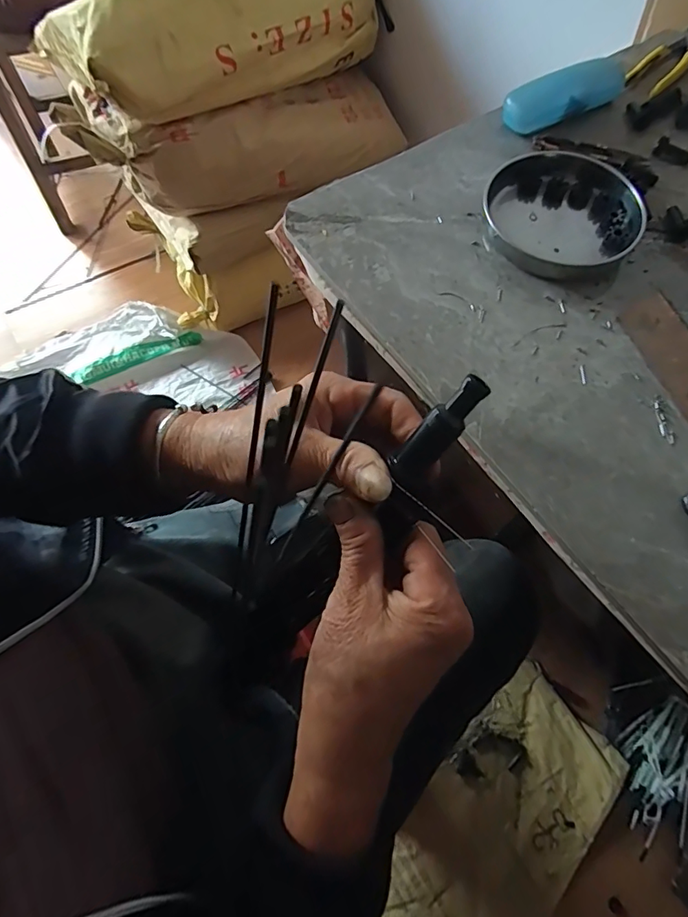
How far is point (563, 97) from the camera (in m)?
0.515
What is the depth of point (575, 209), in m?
0.431
